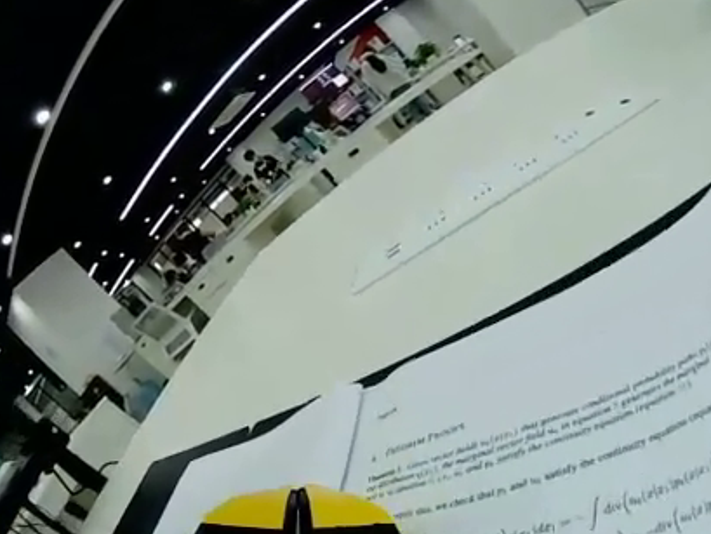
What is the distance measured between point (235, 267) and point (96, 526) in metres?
2.302

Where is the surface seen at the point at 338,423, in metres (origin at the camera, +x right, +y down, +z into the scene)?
(-0.007, 0.072, 0.160)

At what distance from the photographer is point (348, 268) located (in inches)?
13.99

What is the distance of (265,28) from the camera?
4090 mm

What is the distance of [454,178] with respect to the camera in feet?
1.137

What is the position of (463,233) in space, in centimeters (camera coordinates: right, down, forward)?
(7.4, -2.4, 24.5)

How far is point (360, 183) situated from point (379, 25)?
699.6cm

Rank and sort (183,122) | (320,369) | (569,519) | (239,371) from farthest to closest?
(183,122) > (239,371) > (320,369) > (569,519)

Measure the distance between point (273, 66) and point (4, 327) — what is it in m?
6.033

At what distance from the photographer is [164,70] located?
3.407m

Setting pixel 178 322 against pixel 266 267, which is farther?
pixel 178 322

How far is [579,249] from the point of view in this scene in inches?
5.88

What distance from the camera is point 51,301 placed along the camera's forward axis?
10.913 ft

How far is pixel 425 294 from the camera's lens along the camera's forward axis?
0.718 feet

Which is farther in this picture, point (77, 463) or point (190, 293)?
point (190, 293)

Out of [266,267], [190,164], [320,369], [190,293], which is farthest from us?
[190,164]

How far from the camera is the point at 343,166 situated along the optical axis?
2.162m

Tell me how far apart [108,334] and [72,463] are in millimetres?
4090

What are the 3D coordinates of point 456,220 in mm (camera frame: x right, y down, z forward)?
(77, -37, 271)

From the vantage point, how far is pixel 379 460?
127 millimetres

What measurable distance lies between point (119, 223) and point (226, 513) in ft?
19.207

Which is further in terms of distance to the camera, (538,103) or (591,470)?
(538,103)

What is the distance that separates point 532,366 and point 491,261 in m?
0.092
